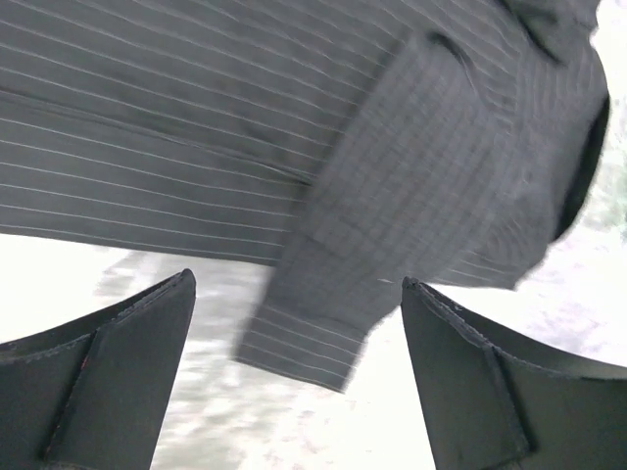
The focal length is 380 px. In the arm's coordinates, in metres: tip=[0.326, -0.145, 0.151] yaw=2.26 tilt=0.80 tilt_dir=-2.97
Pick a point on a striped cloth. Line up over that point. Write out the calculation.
Striped cloth: pixel (354, 146)
Spot straight below the gripper: (218, 226)
Error right in the image ~ 0.102 m
Error up in the image ~ 0.056 m
Image right, in the arm's axes = (cos(yaw), sin(yaw)) = (cos(2.26), sin(2.26)) = (-0.636, 0.772)
Image up, in the arm's axes = (-sin(yaw), cos(yaw)) = (-0.772, -0.636)
Move = error right * image right + error up * image up = 0.102 * (-0.636, 0.772) + 0.056 * (-0.772, -0.636) = (-0.108, 0.043) m
Target = tip + move = (0.326, -0.145) + (-0.108, 0.043) = (0.218, -0.102) m
Distance to move = sqrt((-0.108)**2 + 0.043**2) = 0.116 m
Lined up before the move (within 0.02 m)? 0.116 >= 0.02, so no
